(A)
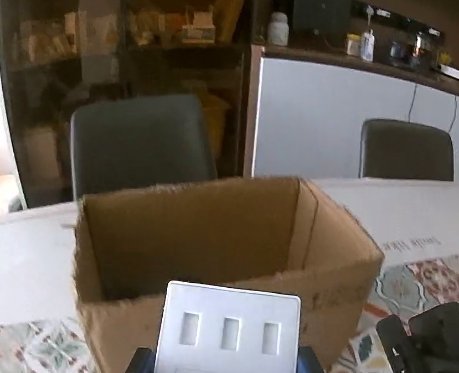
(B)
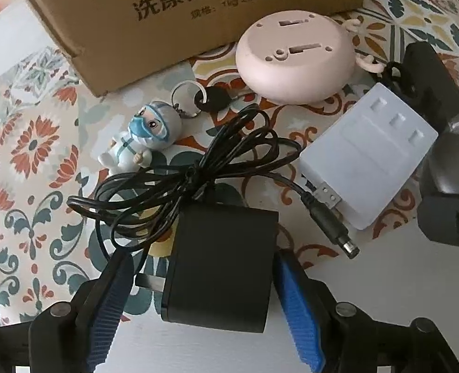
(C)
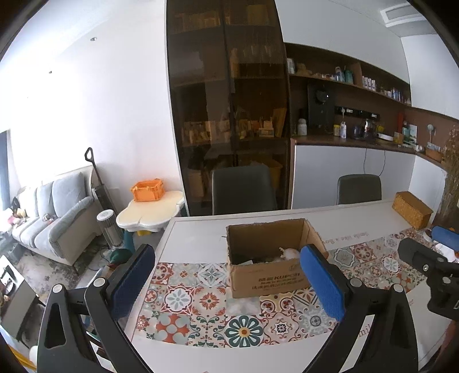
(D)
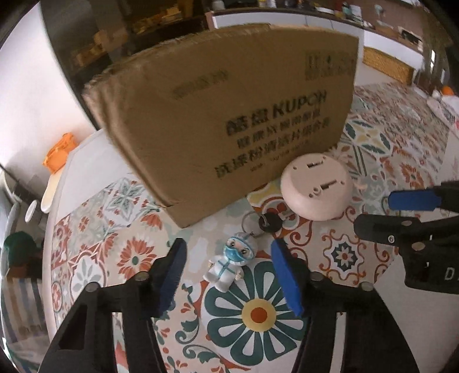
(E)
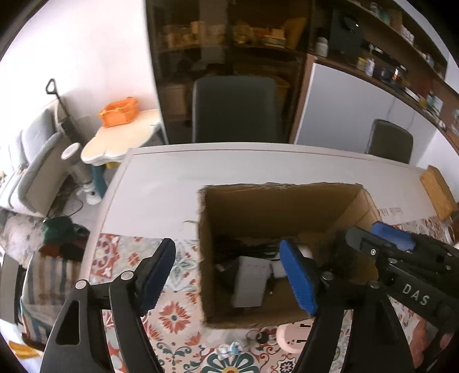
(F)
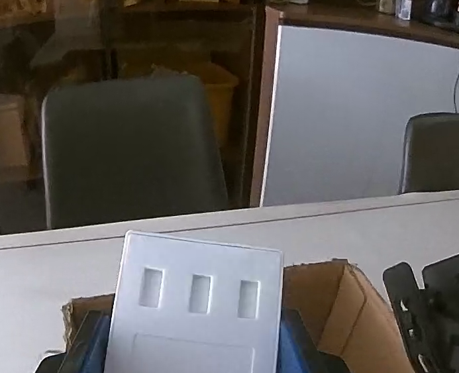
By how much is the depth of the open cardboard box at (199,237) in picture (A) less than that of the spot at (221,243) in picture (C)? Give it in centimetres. 28.8 centimetres
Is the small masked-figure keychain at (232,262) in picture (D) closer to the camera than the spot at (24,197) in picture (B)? yes
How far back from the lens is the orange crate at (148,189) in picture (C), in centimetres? ~152.0 centimetres
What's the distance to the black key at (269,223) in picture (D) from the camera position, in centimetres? ~16.2 centimetres
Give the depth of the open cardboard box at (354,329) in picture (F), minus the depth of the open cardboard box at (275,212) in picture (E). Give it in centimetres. 8.6 centimetres
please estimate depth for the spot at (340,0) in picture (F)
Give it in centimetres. ~131.9 centimetres
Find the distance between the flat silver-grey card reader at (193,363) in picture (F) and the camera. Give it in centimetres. ~10.1 centimetres
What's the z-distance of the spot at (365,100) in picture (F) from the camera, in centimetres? ~112.7 centimetres
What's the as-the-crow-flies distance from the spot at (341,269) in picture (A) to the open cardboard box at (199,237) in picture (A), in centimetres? ~17.1 centimetres
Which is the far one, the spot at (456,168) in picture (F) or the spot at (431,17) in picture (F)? the spot at (431,17) in picture (F)
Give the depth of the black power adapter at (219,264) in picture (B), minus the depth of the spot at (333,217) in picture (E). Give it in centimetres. -15.8 centimetres
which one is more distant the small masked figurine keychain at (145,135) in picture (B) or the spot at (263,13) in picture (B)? the spot at (263,13) in picture (B)
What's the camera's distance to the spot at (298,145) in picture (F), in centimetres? ~115.1 centimetres
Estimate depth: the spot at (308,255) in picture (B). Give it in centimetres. ~13.4 centimetres
